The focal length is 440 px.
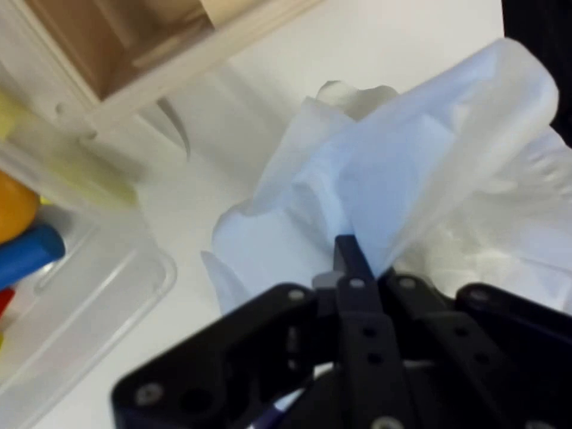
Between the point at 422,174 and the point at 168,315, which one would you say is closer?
the point at 422,174

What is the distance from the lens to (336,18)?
0.31 metres

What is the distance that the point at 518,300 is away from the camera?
11.9 cm

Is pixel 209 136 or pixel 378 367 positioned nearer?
pixel 378 367

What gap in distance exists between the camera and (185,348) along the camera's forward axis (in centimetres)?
9.8

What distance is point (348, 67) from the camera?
32.5cm

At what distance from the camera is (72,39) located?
6.95 inches

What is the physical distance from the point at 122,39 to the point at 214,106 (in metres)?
0.07

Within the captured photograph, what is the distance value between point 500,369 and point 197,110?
274 millimetres

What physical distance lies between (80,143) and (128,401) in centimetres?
26.5

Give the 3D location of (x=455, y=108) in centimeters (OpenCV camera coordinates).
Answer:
(5.5, -3.4, 14.3)

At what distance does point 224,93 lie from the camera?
314mm

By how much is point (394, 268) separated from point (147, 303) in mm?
297

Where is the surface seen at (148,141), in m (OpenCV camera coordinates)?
(-0.101, -0.053, 0.316)

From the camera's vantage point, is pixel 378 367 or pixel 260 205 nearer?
pixel 378 367

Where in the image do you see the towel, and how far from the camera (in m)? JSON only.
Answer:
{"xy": [355, 178], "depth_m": 0.159}

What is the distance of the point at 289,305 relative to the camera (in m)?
0.12

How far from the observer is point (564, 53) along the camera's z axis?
1197 millimetres
